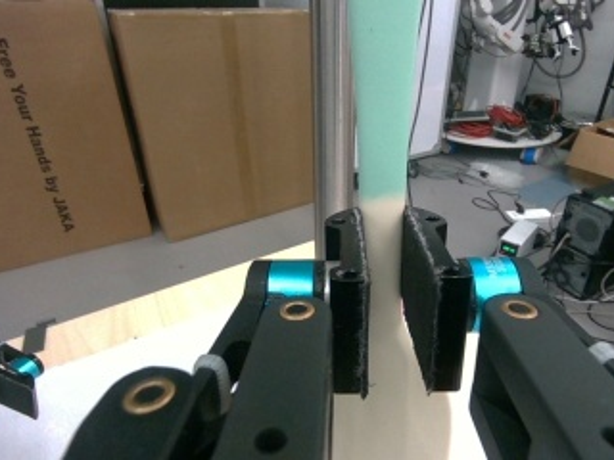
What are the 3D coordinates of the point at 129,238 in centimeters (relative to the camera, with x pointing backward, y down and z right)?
(-183.2, 3.7, -74.9)

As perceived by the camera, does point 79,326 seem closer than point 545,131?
Yes

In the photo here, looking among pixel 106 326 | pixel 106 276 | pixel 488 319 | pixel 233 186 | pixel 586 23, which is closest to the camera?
pixel 488 319

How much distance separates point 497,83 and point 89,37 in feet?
7.65

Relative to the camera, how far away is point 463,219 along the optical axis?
1966 mm

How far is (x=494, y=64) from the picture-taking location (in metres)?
2.58

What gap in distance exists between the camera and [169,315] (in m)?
0.51

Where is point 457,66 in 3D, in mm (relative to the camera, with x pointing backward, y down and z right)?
(-2707, -1097, 1008)

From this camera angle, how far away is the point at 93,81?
4.980 ft

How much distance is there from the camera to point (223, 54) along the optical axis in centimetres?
161.4

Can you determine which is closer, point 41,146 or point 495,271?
point 495,271

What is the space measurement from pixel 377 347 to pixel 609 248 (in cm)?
158.1

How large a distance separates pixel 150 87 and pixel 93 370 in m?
1.33

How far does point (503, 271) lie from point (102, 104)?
1738 millimetres

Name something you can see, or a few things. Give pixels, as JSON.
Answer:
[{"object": "pole", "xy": [330, 106]}]

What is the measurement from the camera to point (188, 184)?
1762 mm

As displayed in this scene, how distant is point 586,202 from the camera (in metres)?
1.32

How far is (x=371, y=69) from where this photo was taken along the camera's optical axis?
8.5cm
